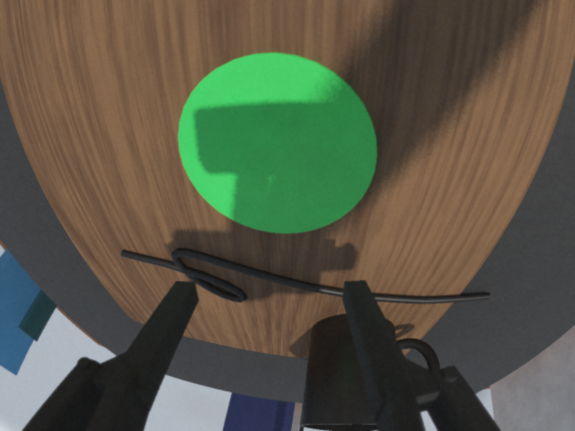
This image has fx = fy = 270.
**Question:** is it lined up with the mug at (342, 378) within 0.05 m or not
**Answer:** no

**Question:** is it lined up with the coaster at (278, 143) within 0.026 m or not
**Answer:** no

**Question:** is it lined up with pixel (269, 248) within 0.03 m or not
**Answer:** yes

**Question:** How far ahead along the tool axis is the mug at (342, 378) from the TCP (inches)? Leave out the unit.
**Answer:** 1.2

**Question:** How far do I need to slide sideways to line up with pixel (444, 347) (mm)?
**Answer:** right by 189

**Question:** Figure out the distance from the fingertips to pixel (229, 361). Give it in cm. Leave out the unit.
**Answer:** 32.3

